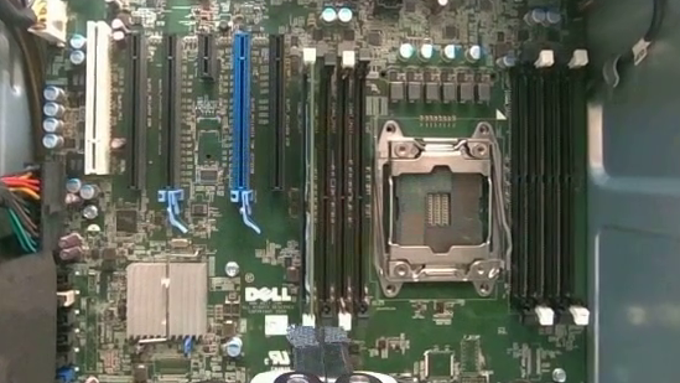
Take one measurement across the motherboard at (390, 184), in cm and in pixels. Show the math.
Real size ≈ 30.2 cm
Opposite edges: (67, 188), (577, 182)
Apparent size = √((577 - 67)² + (188 - 182)²) = 510 px
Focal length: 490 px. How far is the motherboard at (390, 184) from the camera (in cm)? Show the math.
Distance from the camera = focal length × real size / apparent size = 490 × 30.2 / 510 = 29.0 cm
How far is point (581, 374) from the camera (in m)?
0.294
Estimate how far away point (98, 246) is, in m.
0.287
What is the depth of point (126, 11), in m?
0.289
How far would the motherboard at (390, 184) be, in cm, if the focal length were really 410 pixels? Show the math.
Distance from the camera = focal length × real size / apparent size = 410 × 30.2 / 510 = 24.3 cm
